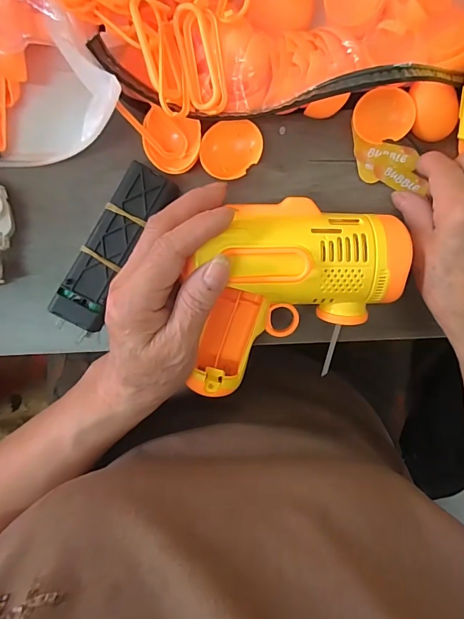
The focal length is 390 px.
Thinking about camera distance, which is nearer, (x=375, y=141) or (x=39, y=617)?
(x=39, y=617)

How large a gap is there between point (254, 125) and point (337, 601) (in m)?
0.261

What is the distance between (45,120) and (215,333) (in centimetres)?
17.7

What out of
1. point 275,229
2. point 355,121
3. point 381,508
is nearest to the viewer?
point 381,508

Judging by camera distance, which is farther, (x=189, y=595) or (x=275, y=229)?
(x=275, y=229)

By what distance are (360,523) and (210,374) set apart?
12.5 centimetres

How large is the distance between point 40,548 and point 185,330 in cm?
11.5

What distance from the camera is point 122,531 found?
7.55 inches

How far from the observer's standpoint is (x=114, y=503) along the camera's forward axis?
0.674 feet

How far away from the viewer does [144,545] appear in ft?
0.612

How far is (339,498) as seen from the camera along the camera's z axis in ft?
0.661

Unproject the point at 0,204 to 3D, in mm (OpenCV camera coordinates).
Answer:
(-140, -67, 264)

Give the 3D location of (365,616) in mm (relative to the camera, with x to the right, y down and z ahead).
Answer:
(54, 122, 157)

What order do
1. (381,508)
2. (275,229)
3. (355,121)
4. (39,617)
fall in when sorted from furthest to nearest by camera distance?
1. (355,121)
2. (275,229)
3. (381,508)
4. (39,617)

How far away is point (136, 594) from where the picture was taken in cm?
17.4

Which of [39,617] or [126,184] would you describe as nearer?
[39,617]

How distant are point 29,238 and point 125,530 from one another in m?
0.196

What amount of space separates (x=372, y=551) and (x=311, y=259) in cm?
14.7

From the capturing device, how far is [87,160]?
0.272 metres

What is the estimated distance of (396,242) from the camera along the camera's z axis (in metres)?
0.225

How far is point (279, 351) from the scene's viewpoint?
36.3 cm

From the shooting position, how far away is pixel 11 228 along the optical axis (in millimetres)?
273

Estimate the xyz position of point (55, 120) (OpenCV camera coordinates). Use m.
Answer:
(-0.112, -0.124, 0.269)
